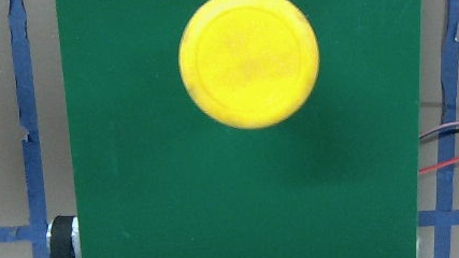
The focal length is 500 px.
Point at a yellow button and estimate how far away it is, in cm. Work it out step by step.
Location: (250, 71)
Endpoints: (186, 27), (312, 90)
Size in the image = sqrt((312 - 186)^2 + (90 - 27)^2) = 141 px
True size ≈ 4.6 cm
Depth = focal length * true size / size in the image = 500 * 4.6 / 141 = 16.3 cm
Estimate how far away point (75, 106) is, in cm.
20.4
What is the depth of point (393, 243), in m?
0.219
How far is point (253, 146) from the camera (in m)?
0.211
